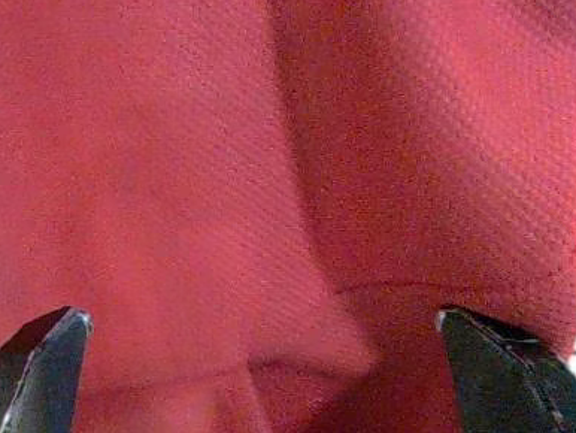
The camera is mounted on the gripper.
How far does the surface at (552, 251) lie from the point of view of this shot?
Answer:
0.09 meters
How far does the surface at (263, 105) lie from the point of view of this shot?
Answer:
0.10 meters
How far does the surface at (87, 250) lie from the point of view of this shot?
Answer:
0.12 meters
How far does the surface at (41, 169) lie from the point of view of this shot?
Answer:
0.11 meters
